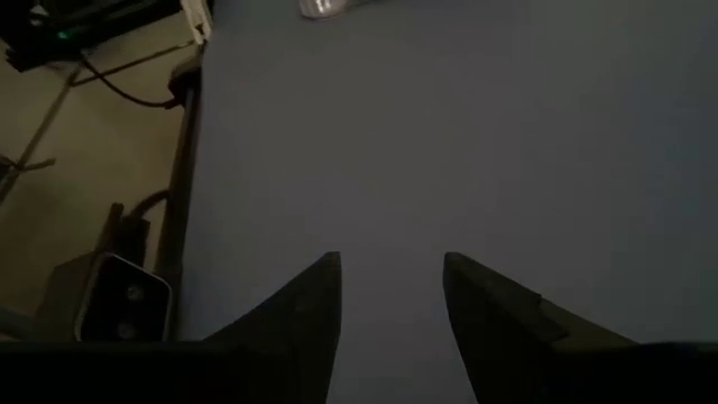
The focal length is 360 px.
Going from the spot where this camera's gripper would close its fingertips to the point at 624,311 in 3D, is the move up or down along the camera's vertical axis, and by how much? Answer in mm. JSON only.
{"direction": "down", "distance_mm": 23}

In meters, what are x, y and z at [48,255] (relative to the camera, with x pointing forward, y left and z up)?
(1.511, 1.308, -0.214)

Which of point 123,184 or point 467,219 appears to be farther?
point 123,184

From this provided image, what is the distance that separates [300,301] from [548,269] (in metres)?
0.125

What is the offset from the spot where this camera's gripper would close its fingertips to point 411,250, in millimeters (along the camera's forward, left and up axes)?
(69, -13, -4)

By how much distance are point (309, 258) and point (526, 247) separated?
105 millimetres

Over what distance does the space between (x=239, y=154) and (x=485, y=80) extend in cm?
17.3

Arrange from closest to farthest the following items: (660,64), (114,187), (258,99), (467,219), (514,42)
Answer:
(467,219) → (660,64) → (514,42) → (258,99) → (114,187)

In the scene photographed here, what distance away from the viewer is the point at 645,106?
19.3 cm

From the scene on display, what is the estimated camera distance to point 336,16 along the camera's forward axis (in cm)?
33.8

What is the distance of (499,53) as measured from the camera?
0.816ft

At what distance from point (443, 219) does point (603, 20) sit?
18.6cm

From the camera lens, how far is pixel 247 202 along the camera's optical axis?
0.742 ft

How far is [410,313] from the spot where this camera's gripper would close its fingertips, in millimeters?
60

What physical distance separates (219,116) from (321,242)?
6.29 inches

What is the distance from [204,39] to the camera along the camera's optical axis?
38.0cm

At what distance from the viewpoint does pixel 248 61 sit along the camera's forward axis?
1.084 feet

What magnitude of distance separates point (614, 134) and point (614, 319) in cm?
10.0

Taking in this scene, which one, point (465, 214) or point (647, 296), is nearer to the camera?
point (647, 296)

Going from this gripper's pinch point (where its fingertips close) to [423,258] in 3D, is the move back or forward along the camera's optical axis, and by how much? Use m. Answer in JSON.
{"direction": "forward", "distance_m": 0.065}

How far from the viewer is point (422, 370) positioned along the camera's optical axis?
146 millimetres

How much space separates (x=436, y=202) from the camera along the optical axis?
0.626ft

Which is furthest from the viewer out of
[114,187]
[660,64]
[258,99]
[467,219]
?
[114,187]

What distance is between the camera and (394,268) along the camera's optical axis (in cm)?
17.5

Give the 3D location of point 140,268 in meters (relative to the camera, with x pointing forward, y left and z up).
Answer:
(0.173, 0.105, -0.031)

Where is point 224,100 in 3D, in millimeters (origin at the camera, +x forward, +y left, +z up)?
(300, 113, 85)

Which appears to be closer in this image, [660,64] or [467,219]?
[467,219]
